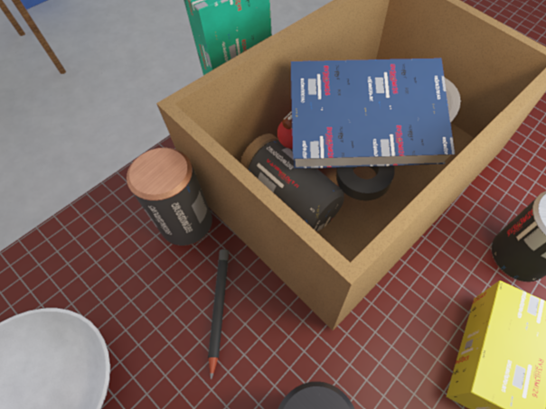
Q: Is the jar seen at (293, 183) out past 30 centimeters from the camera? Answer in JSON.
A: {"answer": true}
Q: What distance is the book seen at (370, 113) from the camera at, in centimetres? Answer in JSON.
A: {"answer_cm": 41.8}
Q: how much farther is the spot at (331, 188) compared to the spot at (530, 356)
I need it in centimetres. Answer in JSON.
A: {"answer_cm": 10.7}
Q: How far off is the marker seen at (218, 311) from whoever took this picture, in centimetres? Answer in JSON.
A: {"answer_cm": 44.9}
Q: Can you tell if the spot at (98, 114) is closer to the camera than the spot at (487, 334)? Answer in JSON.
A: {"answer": false}
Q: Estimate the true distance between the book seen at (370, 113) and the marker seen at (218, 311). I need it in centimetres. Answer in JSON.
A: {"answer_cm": 28.2}
